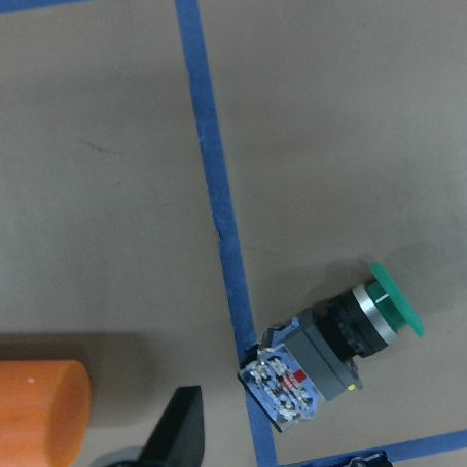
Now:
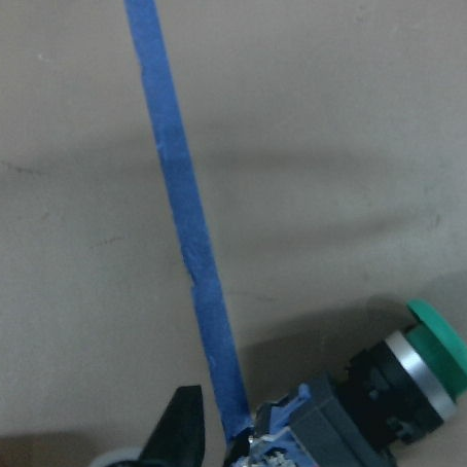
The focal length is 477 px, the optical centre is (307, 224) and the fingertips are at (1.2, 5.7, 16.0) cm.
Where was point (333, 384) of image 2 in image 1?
[315, 318]
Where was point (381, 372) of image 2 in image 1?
[346, 311]
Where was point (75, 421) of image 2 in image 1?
[134, 326]
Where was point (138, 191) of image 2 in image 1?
[184, 171]
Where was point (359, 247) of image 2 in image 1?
[340, 223]
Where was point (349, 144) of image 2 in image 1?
[339, 147]
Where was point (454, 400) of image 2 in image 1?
[395, 332]
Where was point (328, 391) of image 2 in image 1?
[311, 322]
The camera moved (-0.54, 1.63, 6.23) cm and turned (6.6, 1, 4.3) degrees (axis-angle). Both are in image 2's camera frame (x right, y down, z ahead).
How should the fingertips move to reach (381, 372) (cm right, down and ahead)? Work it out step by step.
Match in image 1: (346, 311)
Lens distortion: small
Corrected for the turn = (346, 311) rotated by (-6.6, -1, -4.3) degrees = (347, 366)
Shift in x = 347 - 381 = -34 px
Pixels from centre = 347 - 307 = 40 px
Depth = (focal length × move right - pixels from centre × move ahead) / shift = (477 × (-0.54) - 40 × 6.23) / (-34) = (-257.58 - 249.2) / (-34) = -506.78 / (-34) = 14.9 cm
Right of the camera = (x - centre x) × depth / focal length = (381 - 307) × 14.9 / 477 = 2.3 cm
Down from the camera = (y - centre y) × depth / focal length = (372 - 224) × 14.9 / 477 = 4.6 cm
Offset = (right, down, depth) - fingertips = (2.3, 4.6, 14.9) - (1.2, 5.7, 16.0) = (1.1, -1.1, -1.1) cm
Between the fingers? maybe
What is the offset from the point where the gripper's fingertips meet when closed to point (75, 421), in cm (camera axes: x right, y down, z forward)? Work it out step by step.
Match in image 1: (134, 326)
Lens distortion: small
Corrected for the turn = (134, 326) rotated by (-6.6, -1, -4.3) degrees = (129, 400)
Shift in x = 129 - 75 = 54 px
Pixels from centre = 129 - 307 = -178 px
Depth = (focal length × move right - pixels from centre × move ahead) / shift = (477 × (-0.54) - (-178) × 6.23) / 54 = (-257.58 - (-1108.94)) / 54 = 851.36 / 54 = 15.8 cm
Right of the camera = (x - centre x) × depth / focal length = (75 - 307) × 15.8 / 477 = -7.7 cm
Down from the camera = (y - centre y) × depth / focal length = (421 - 224) × 15.8 / 477 = 6.5 cm
Offset = (right, down, depth) - fingertips = (-7.7, 6.5, 15.8) - (1.2, 5.7, 16.0) = (-8.9, 0.8, -0.2) cm
Between the fingers? no
